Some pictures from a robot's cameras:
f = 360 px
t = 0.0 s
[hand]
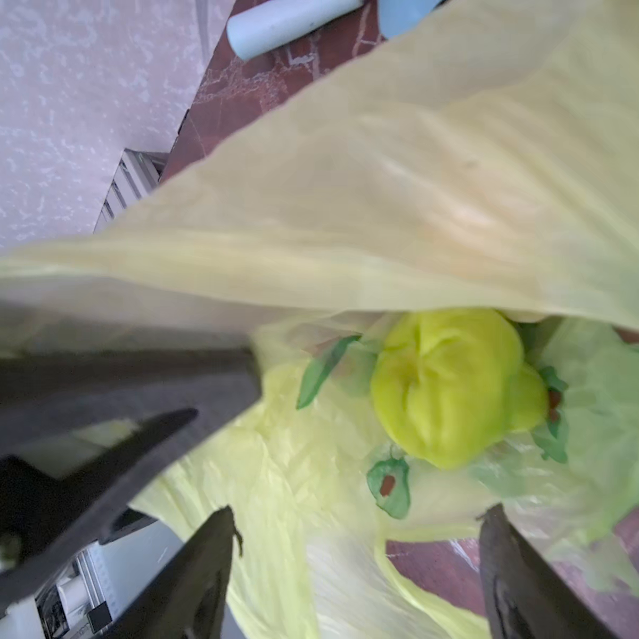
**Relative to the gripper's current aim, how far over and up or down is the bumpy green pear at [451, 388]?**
Needs 3.5 cm right and 0.9 cm up to point at the bumpy green pear at [451, 388].

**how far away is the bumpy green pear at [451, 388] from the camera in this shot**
Looks like 13.1 cm.

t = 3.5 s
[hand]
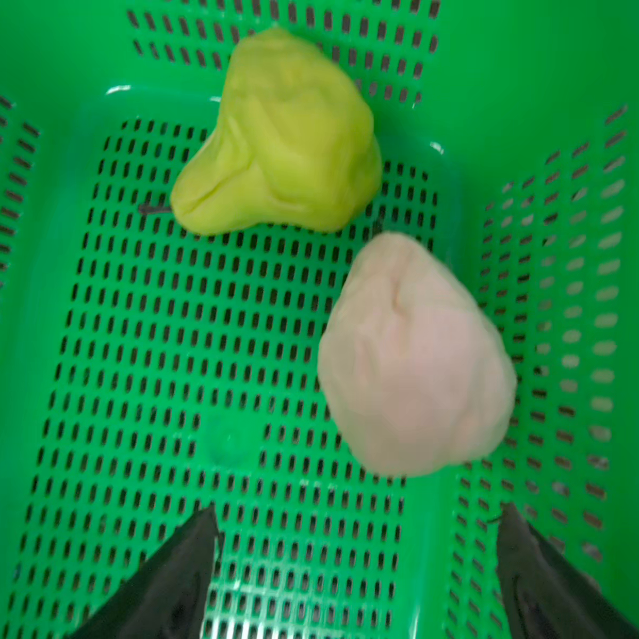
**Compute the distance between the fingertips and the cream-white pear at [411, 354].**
That's about 4.9 cm.

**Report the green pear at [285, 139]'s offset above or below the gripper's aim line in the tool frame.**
Nudge it 8.5 cm up.

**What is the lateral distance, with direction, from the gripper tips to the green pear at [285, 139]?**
2.5 cm left to line up with the green pear at [285, 139].

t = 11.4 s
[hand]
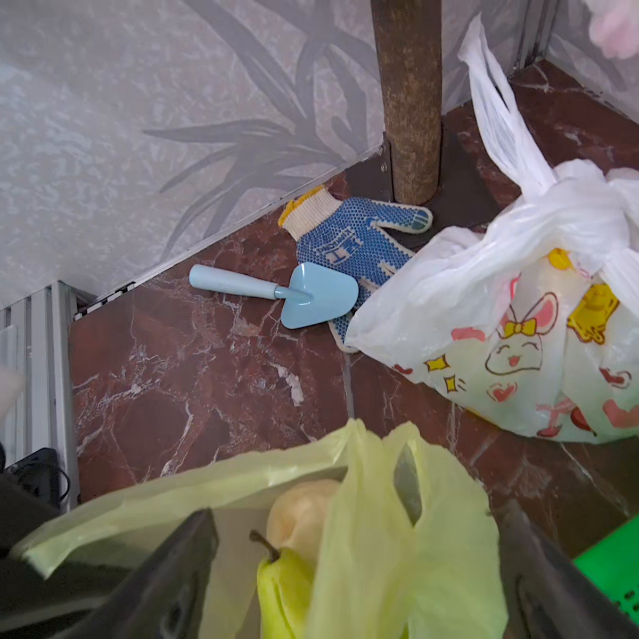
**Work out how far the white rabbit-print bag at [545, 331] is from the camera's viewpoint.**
About 24.7 cm.

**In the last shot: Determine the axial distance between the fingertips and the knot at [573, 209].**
Something like 13.4 cm.

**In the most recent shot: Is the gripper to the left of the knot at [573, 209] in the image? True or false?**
true

